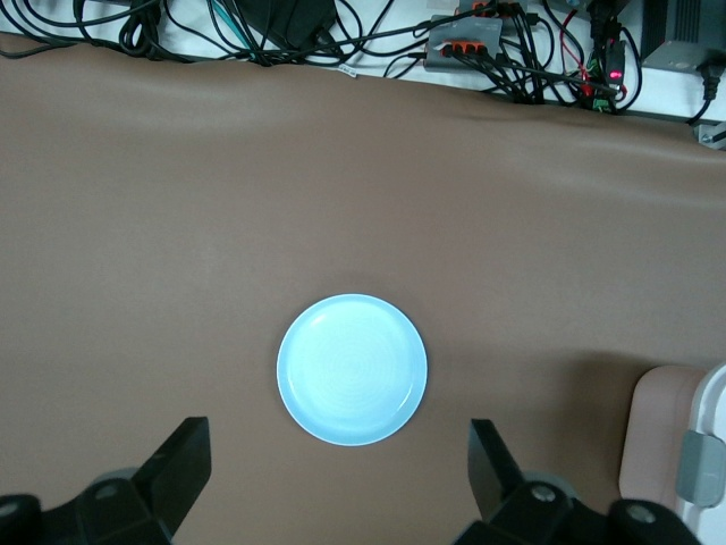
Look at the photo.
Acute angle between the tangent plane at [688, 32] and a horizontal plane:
1 degree
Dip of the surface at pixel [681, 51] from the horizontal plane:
88 degrees
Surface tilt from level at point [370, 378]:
1 degree
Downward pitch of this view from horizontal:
84 degrees
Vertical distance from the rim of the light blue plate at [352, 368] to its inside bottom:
0.4 in
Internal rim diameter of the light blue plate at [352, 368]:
6.8 in
